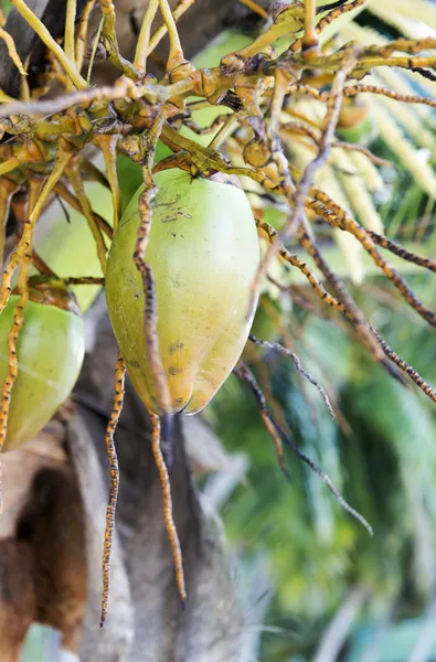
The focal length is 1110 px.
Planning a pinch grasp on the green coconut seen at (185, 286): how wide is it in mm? 141
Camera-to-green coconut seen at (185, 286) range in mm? 1065
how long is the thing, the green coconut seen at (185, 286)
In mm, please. 230
